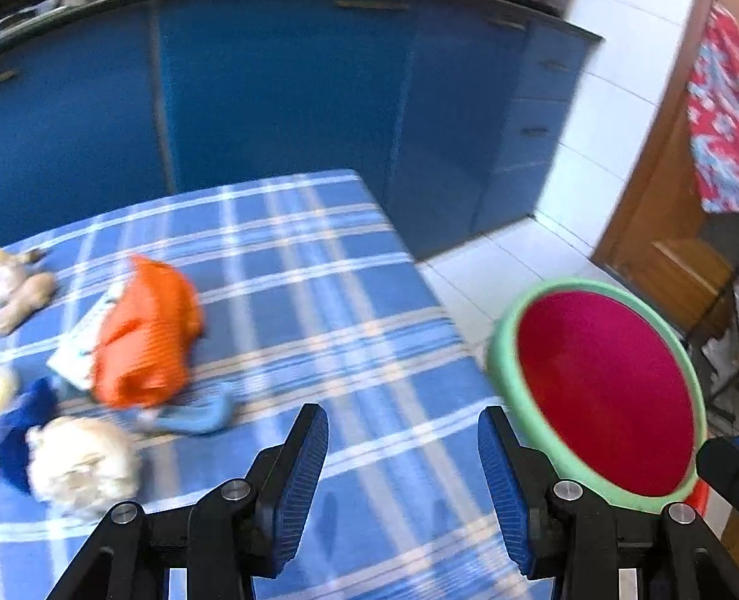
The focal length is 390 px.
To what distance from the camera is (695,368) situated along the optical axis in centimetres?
82.4

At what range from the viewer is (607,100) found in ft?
3.289

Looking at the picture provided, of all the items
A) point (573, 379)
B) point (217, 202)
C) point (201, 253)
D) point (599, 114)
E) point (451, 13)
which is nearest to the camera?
point (201, 253)

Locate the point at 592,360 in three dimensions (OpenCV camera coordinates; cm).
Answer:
(26.1, 7.0, 40.5)

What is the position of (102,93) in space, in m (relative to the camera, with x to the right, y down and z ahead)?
(-0.381, -0.288, 0.400)

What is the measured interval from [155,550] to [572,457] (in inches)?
9.58

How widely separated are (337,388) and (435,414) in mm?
63

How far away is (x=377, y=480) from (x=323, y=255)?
0.193 meters

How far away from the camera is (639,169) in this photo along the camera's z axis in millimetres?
1001

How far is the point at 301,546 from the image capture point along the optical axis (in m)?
0.170

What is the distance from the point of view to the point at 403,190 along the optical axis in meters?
0.923

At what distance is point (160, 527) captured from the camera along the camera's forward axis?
68mm

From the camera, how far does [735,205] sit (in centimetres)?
66.3

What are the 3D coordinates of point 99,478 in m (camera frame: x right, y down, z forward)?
(-0.141, 0.088, 0.151)

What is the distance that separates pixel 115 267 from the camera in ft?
0.991

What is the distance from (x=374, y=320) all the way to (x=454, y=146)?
78.2 centimetres

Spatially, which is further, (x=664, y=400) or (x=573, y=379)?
(x=573, y=379)

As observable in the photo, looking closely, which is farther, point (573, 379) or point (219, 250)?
point (573, 379)

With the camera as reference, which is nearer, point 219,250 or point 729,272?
point 219,250

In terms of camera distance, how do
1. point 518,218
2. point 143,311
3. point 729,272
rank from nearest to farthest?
point 143,311 → point 729,272 → point 518,218

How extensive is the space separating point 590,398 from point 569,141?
1.116m

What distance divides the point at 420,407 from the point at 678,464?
28.0 centimetres

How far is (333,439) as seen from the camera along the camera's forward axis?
0.216 m
